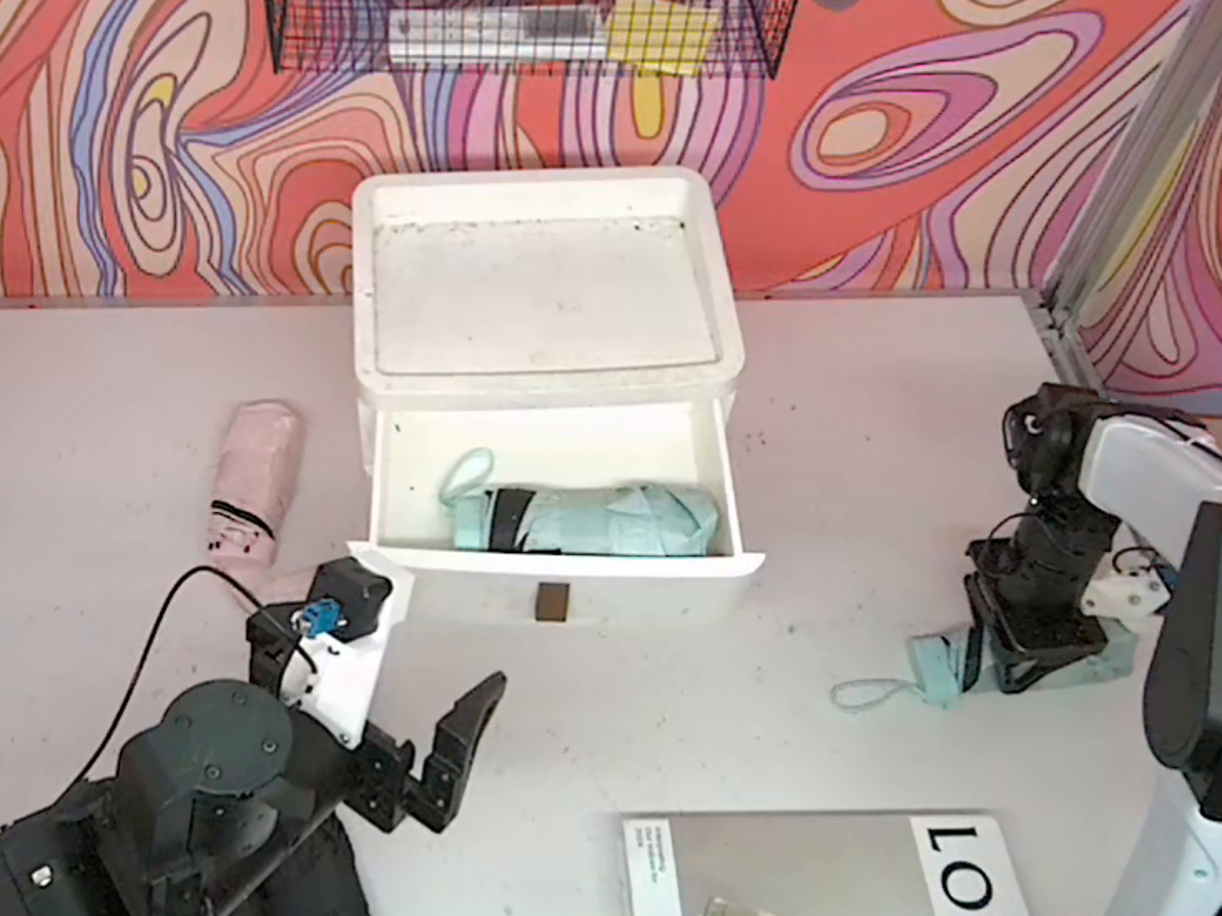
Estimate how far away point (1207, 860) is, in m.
0.573
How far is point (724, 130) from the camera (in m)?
1.129
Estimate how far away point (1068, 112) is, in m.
1.107
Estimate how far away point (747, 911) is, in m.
0.810
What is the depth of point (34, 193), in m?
1.170
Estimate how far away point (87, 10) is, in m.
1.030
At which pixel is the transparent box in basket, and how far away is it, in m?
(428, 35), 0.834 m
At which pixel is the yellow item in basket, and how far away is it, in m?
(652, 29), 0.924 m
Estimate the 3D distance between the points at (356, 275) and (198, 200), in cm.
35.7
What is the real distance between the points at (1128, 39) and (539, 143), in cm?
51.2
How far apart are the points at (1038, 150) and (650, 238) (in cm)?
46.1
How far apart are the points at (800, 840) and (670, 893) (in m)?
0.102
